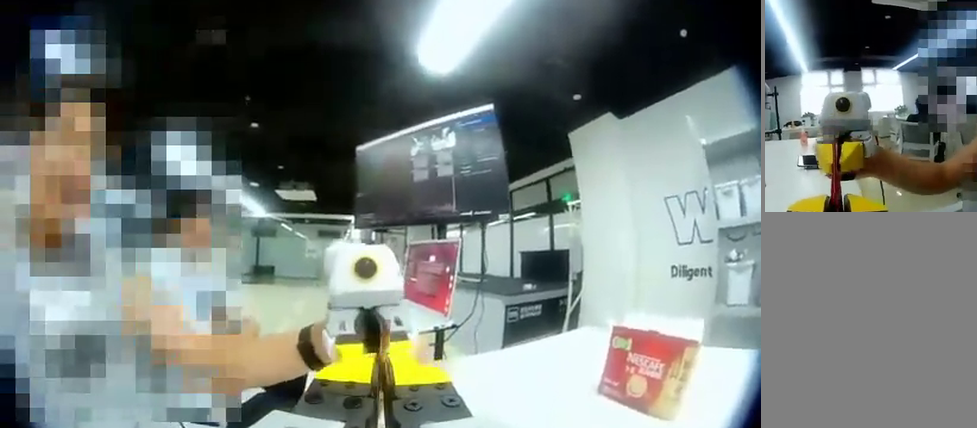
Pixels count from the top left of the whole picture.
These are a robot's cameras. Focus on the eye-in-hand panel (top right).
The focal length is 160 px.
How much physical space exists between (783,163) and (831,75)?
4318 mm

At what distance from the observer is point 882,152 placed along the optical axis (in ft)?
0.982

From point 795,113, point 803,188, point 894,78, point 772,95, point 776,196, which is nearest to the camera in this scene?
point 776,196

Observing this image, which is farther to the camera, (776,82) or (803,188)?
(776,82)

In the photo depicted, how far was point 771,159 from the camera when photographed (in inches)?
35.96

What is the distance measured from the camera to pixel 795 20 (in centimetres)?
224.7

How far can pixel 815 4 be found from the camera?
76.96 inches

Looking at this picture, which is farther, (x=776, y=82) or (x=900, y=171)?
(x=776, y=82)

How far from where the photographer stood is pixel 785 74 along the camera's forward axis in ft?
15.025

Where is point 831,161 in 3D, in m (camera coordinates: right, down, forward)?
(-0.033, 0.048, 0.130)

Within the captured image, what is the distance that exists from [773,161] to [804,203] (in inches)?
40.10

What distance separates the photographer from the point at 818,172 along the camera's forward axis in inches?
28.62

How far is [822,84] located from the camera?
4792 mm

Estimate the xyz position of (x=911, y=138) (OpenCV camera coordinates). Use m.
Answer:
(0.502, 0.378, 1.908)

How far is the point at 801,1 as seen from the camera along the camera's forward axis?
1.814 metres

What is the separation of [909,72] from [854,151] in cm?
557.2

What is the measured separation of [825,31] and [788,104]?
271.6 cm
